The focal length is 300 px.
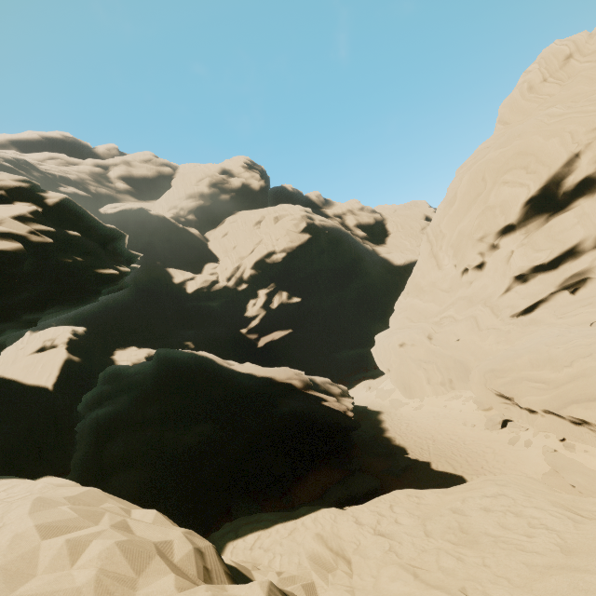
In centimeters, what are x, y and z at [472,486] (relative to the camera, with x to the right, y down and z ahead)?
(412, 445, 703)

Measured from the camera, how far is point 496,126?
33.6 metres

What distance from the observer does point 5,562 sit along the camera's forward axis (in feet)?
9.60

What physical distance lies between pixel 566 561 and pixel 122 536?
558 centimetres

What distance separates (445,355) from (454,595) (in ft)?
84.9

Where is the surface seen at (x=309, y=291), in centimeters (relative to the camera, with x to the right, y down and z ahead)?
(230, -119, 5878)

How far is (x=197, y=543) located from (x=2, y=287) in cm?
981

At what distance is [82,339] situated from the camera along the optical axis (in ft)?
127

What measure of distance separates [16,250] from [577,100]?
40861 millimetres

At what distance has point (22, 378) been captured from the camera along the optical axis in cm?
3092

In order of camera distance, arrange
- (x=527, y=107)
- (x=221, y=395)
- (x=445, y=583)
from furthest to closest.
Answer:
(x=527, y=107)
(x=221, y=395)
(x=445, y=583)

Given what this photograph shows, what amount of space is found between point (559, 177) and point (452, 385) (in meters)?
18.2

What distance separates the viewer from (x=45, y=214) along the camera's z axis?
1338 centimetres

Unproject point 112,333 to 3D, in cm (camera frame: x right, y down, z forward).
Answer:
(-2691, 519, 4316)

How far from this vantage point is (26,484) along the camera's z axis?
5285 mm

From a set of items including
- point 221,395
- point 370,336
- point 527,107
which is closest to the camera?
point 221,395

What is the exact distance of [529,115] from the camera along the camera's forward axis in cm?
3072

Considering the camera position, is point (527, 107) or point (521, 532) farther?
point (527, 107)

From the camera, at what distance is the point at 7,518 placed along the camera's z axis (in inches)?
142

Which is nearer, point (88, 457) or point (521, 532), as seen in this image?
point (521, 532)

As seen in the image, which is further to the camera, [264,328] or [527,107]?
[264,328]

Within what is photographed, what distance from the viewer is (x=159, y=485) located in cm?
1512

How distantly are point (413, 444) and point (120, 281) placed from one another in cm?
2114
